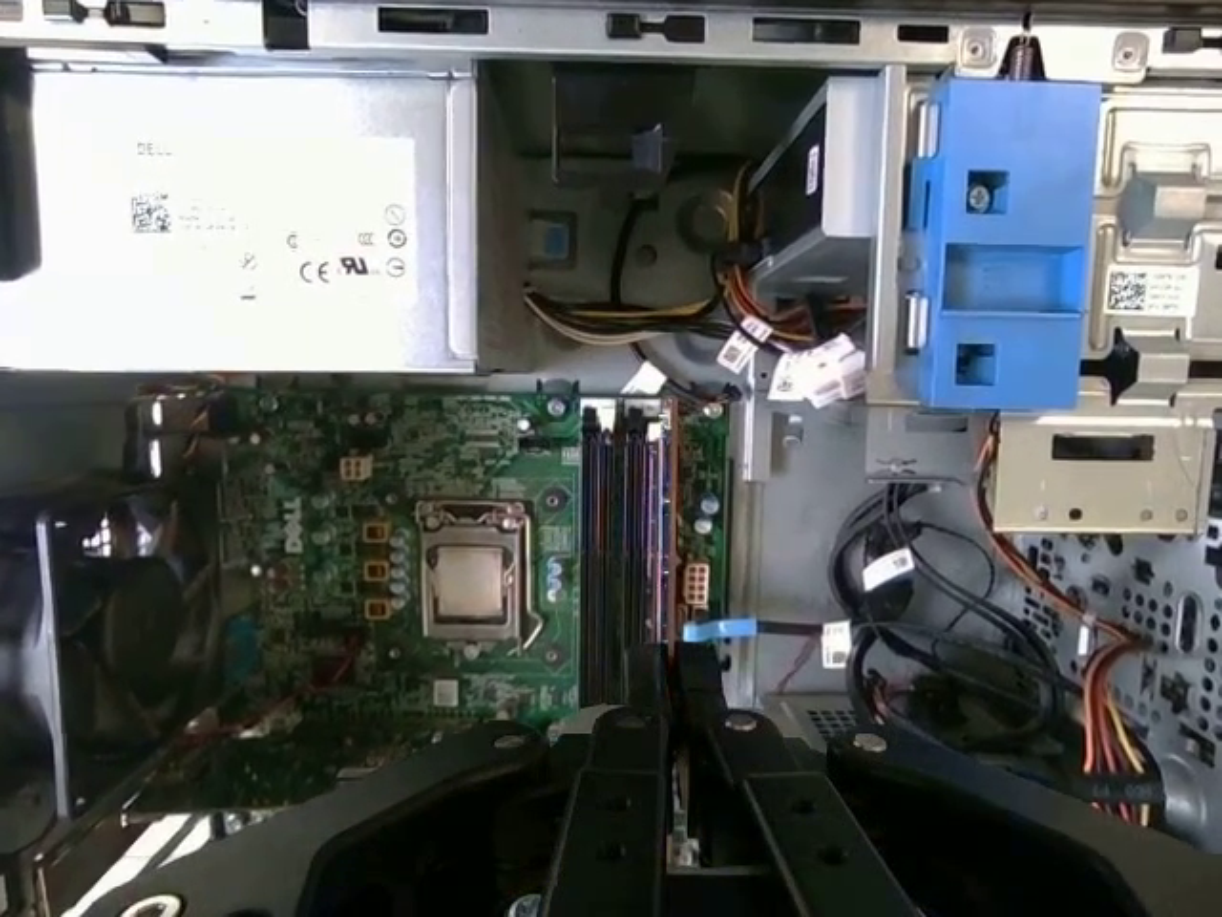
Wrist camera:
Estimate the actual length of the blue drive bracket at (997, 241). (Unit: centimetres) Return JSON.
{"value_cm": 8.2}
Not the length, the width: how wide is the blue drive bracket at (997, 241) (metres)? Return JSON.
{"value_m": 0.046}
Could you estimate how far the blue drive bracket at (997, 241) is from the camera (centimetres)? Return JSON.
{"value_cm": 19.0}
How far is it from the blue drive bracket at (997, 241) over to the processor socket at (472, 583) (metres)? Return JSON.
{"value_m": 0.256}
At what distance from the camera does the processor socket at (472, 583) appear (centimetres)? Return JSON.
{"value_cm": 35.2}
